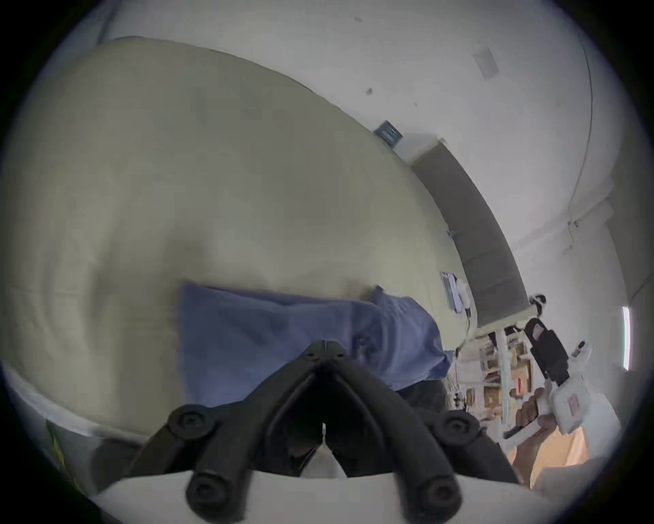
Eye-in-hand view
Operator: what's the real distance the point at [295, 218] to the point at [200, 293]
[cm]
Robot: 16.9 cm
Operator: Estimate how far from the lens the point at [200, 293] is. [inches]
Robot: 5.9 in
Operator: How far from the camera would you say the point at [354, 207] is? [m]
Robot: 0.399 m
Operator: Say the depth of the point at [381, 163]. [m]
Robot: 0.713 m
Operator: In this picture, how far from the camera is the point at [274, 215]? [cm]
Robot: 25.3 cm
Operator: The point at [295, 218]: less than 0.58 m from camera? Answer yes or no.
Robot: yes
